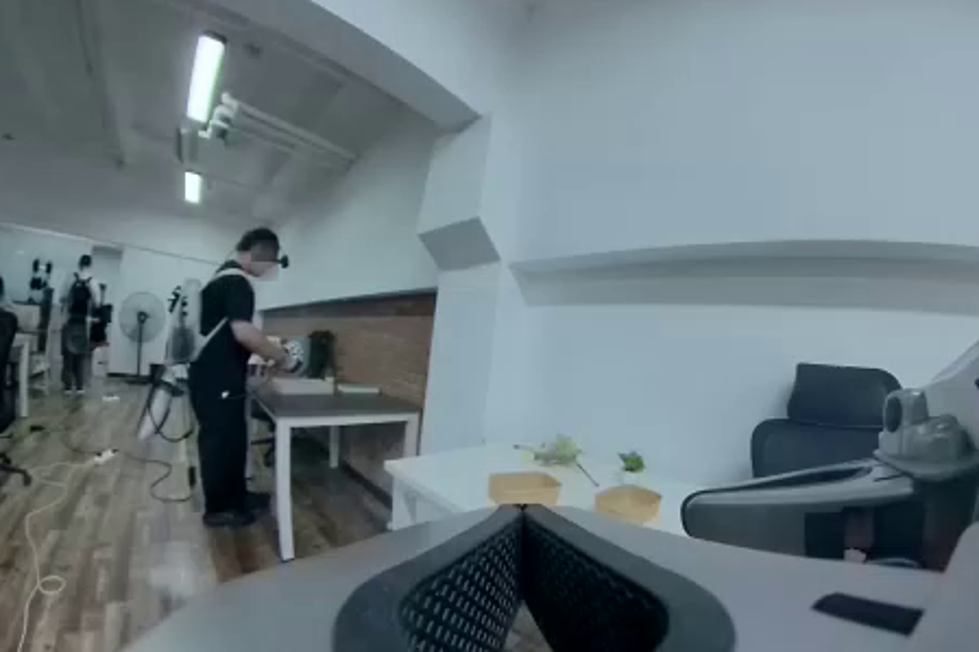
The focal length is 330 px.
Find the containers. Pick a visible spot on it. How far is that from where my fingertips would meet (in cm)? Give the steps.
Where the fingertips would meet: at (539, 492), depth ≈ 11.0 cm
Containers: at (528, 489), depth ≈ 73.4 cm
Ahead = object depth - fingertip depth = 73.4 - 11.0 = 62.4 cm
Right of the fingertips ≈ 1.9 cm
Down from the fingertips ≈ 29.6 cm
Distance = √(ahead² + right² + down²) = √(62.4² + 1.9² + 29.6²) = 69.1 cm
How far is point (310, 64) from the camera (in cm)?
176.8
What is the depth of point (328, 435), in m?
2.69
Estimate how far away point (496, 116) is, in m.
1.26
